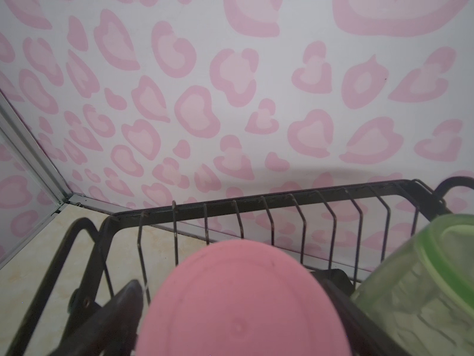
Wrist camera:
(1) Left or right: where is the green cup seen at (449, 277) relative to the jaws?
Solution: Easy: right.
